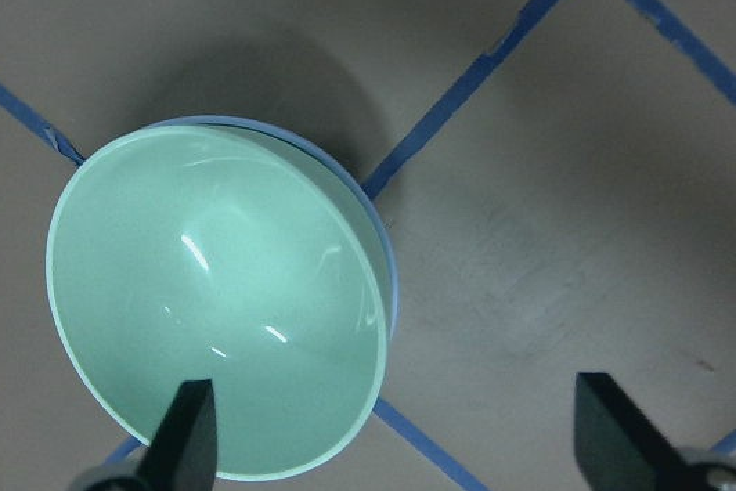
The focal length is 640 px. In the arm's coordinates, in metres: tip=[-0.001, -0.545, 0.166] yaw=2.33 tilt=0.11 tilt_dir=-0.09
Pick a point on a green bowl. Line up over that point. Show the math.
Green bowl: at (213, 253)
Going straight down, the gripper lands at: (394, 264)
Gap right in the picture ≈ -0.094 m
Gap up in the picture ≈ -0.018 m
Picture right, in the arm's axes = (cos(yaw), sin(yaw)) = (cos(2.33), sin(2.33)) = (-0.688, 0.725)
Picture up, in the arm's axes = (-sin(yaw), cos(yaw)) = (-0.725, -0.688)
Move = gap right * picture right + gap up * picture up = -0.094 * (-0.688, 0.725) + (-0.018) * (-0.725, -0.688) = (0.078, -0.056) m
Goal = tip + move = (-0.001, -0.545) + (0.078, -0.056) = (0.077, -0.601) m
Distance to move = sqrt(0.078^2 + (-0.056)^2) = 0.096 m
Lined up already (within 0.02 m)? 0.096 >= 0.02, so no
